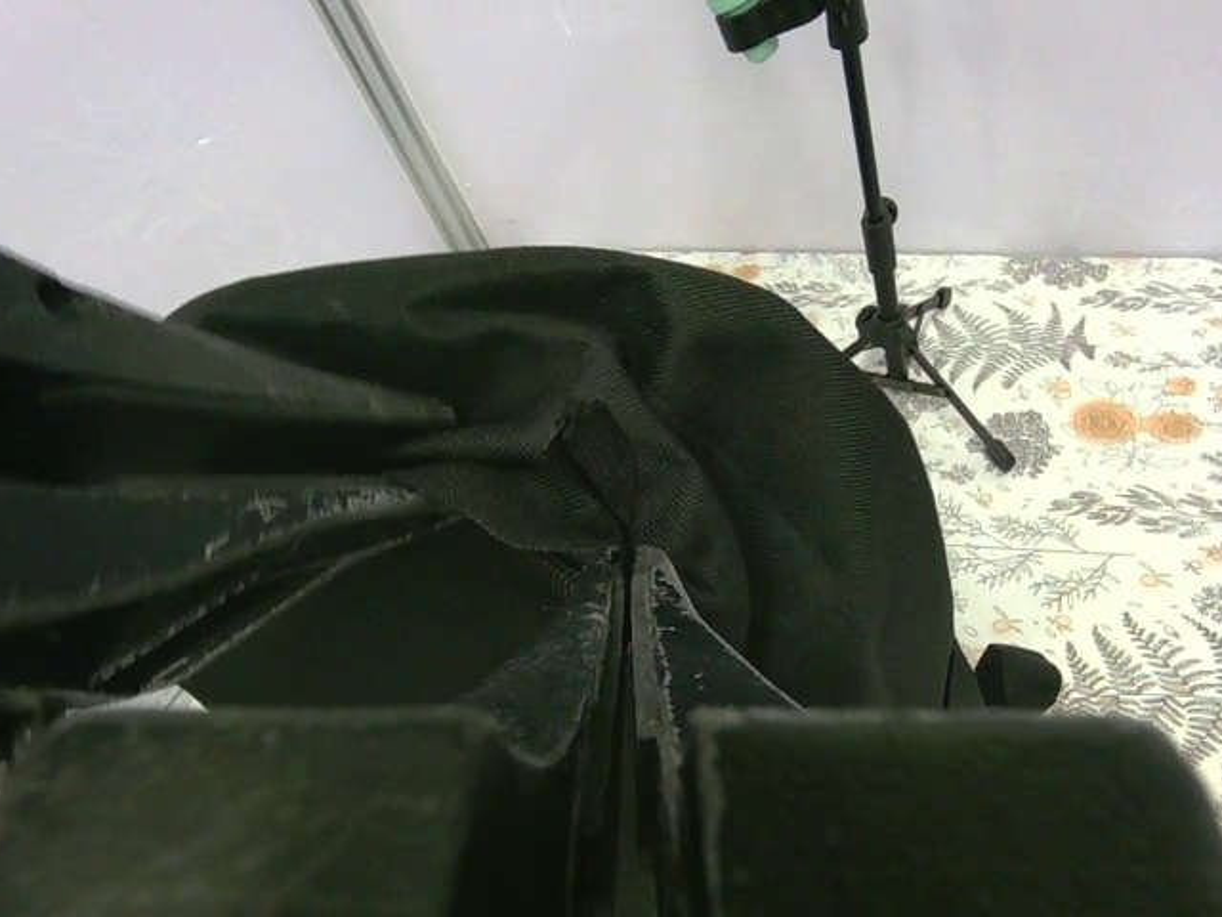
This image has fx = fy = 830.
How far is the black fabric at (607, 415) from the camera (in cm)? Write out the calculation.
Physical size ≈ 6.7 cm
Edges: (536, 550), (687, 265)
Apparent size = sqrt((687 - 536)^2 + (550 - 265)^2) = 323 px
Distance = focal length * physical size / apparent size = 830 * 6.7 / 323 = 17.2 cm
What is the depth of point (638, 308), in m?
0.173
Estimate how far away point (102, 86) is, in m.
0.627
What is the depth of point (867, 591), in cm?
19.5
